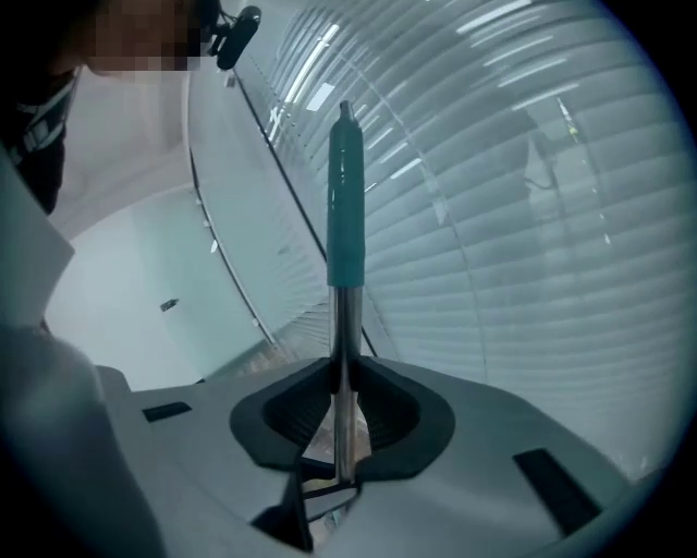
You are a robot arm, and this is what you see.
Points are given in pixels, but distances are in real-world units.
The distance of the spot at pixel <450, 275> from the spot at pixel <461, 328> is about 73 mm.
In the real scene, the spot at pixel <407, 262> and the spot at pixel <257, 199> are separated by 352 mm, point to point.
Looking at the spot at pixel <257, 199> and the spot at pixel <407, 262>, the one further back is the spot at pixel <257, 199>.
